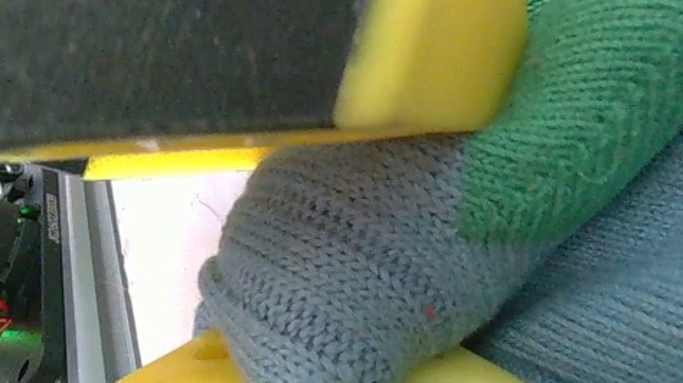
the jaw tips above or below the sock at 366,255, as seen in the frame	Below.
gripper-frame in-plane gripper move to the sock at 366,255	Right 0.00m; up 0.03m.
